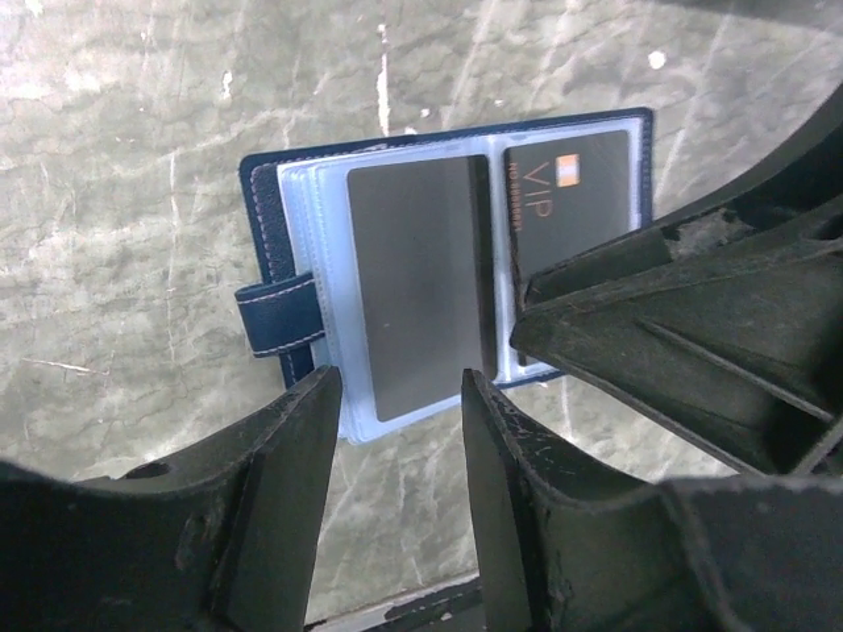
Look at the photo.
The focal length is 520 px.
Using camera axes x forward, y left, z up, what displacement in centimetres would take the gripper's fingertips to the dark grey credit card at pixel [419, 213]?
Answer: [2.0, 0.1, 5.3]
